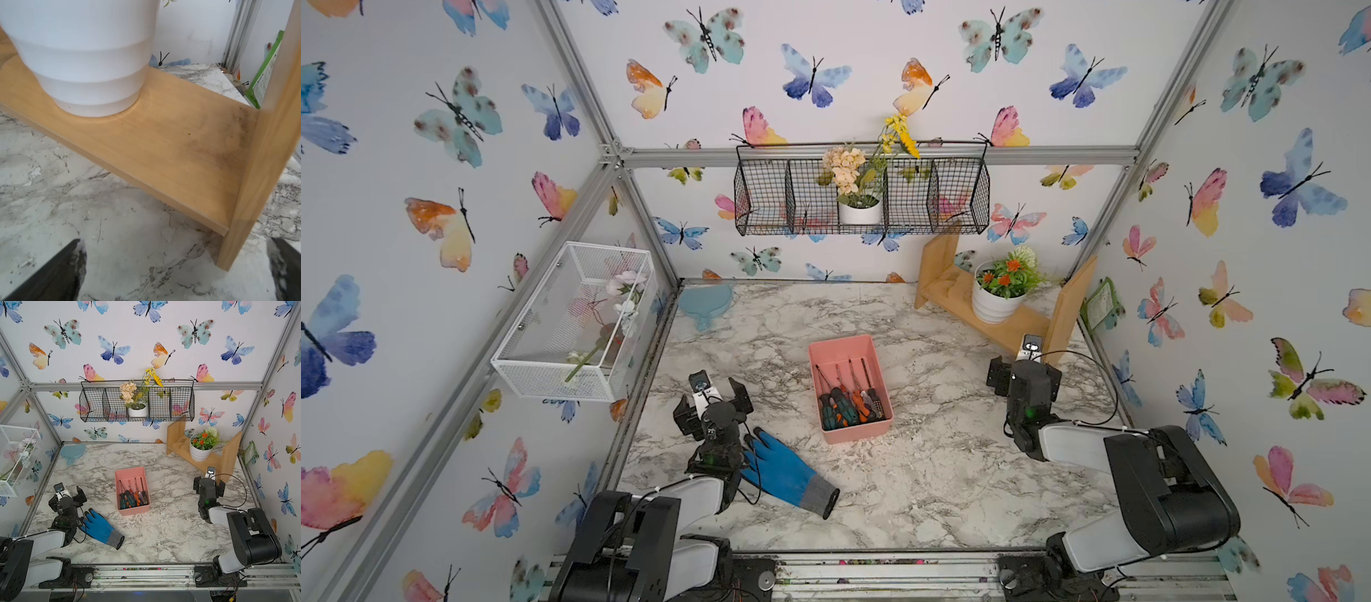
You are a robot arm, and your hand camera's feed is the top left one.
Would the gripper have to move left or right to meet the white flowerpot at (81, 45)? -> left
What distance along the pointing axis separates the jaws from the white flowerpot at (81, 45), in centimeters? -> 7.2
